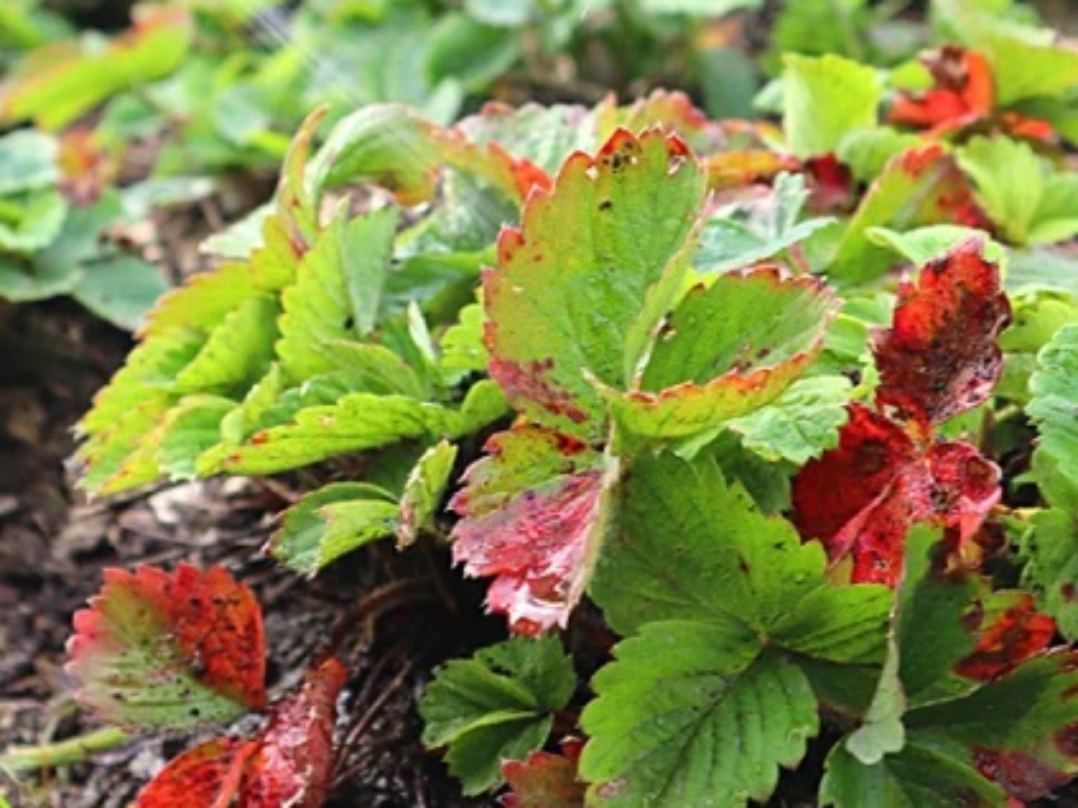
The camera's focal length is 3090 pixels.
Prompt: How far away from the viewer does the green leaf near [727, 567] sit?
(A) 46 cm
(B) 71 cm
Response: (B) 71 cm

